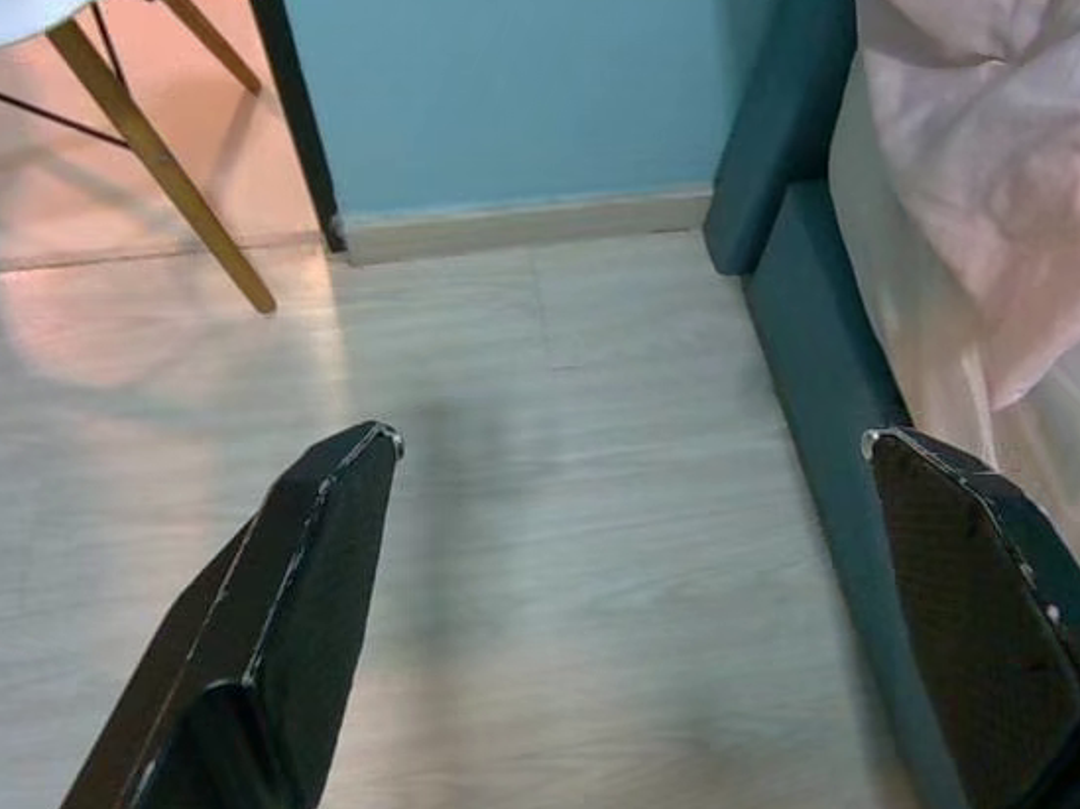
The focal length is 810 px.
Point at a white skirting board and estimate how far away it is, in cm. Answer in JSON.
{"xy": [437, 235], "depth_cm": 91.5}
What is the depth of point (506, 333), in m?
0.904
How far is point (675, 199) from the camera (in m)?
0.927
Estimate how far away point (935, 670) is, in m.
0.090
